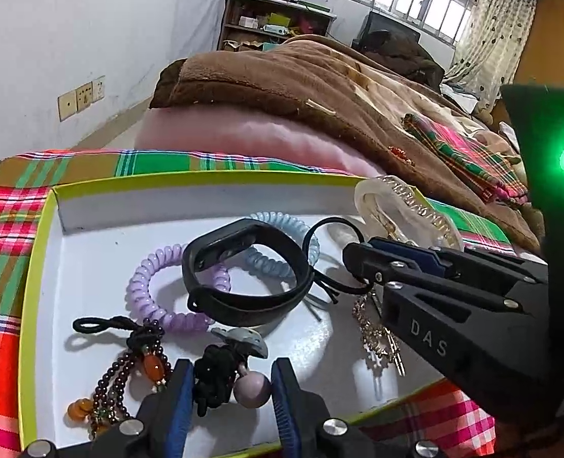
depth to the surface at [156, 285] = 0.152 m
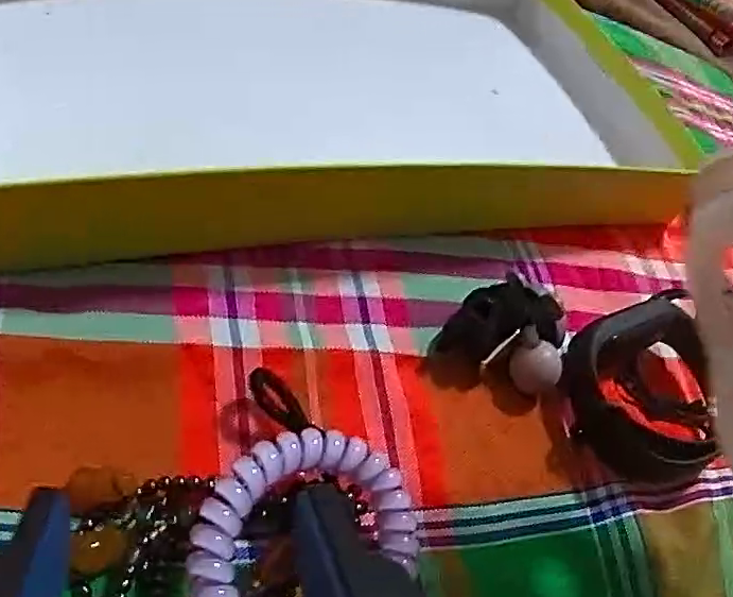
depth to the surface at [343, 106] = 0.225 m
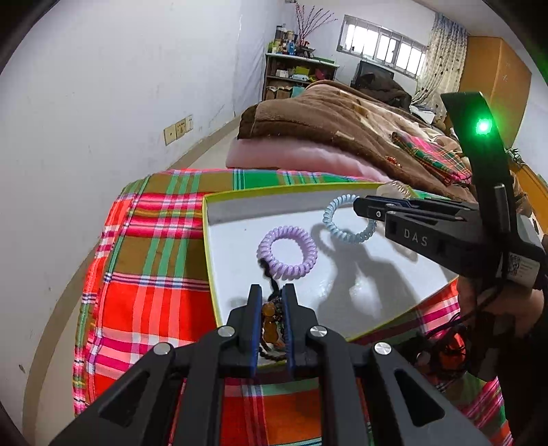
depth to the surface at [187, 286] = 0.159 m
